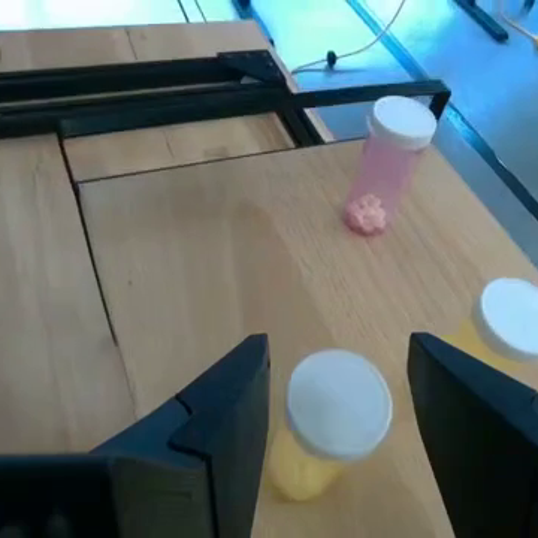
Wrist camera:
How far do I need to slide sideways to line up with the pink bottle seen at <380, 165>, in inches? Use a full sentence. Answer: The lateral shift required before the jaws line up with the pink bottle seen at <380, 165> is 0.9 inches right.
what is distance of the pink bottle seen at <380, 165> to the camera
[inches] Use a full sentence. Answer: The pink bottle seen at <380, 165> appears at a camera distance of 8.0 inches.
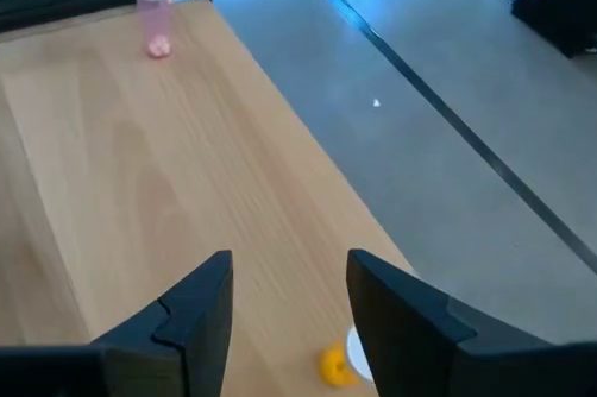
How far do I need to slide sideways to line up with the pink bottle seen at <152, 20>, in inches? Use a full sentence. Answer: The lateral shift required before the jaws line up with the pink bottle seen at <152, 20> is 3.7 inches left.
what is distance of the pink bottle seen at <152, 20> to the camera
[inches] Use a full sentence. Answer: The pink bottle seen at <152, 20> appears at a camera distance of 11.6 inches.
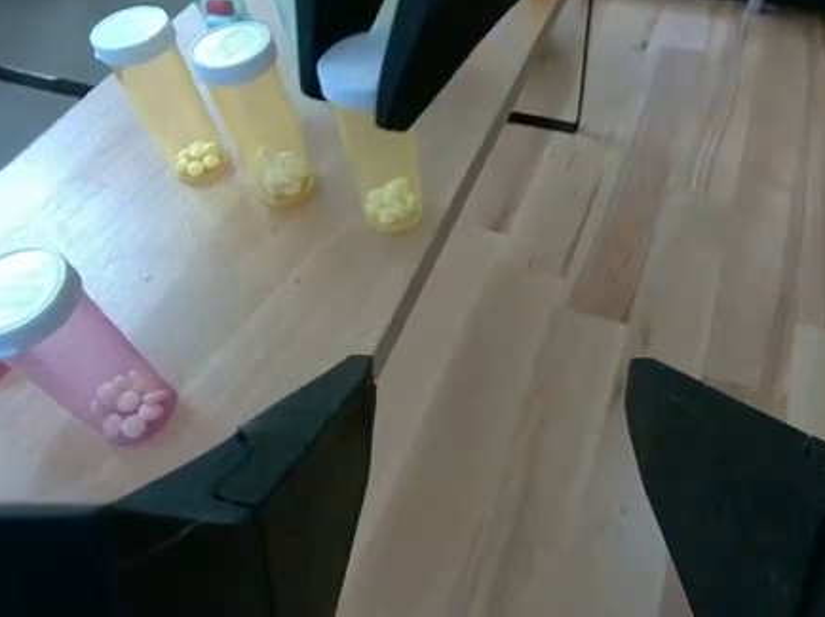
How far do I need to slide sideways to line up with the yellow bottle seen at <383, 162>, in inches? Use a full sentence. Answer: The lateral shift required before the jaws line up with the yellow bottle seen at <383, 162> is 1.4 inches left.
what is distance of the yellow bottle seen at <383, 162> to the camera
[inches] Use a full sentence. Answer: The yellow bottle seen at <383, 162> appears at a camera distance of 8.0 inches.
